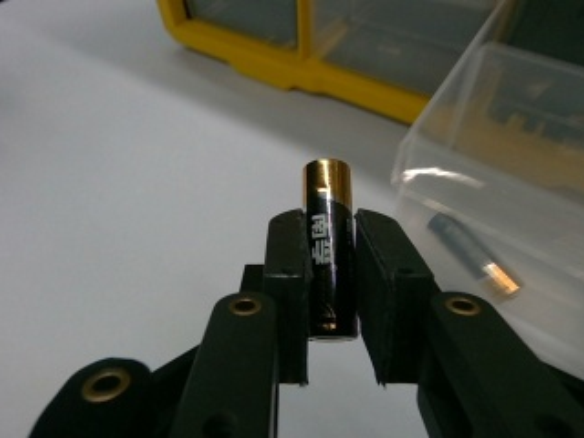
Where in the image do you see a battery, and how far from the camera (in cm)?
[331,250], 9.7 cm

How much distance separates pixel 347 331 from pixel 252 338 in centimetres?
3.5

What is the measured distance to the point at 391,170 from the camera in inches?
9.88

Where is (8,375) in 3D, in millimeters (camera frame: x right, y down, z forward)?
(-136, 75, 190)

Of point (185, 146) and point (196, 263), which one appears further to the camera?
point (185, 146)

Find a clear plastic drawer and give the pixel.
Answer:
(548, 183)

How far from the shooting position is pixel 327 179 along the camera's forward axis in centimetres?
11.1

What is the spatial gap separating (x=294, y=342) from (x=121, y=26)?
16.11 inches

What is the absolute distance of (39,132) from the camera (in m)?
0.296

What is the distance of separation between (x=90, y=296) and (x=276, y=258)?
0.559 feet

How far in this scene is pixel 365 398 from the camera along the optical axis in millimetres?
174

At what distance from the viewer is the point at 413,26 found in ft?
0.746

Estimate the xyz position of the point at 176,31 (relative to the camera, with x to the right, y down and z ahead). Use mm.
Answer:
(-96, -156, 329)

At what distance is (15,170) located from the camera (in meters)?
0.273

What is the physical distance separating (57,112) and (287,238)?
0.299 m

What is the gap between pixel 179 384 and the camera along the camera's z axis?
6.7 cm

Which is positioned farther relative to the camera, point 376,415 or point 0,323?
point 0,323

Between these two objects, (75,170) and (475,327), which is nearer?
(475,327)

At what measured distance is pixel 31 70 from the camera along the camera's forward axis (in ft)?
1.141
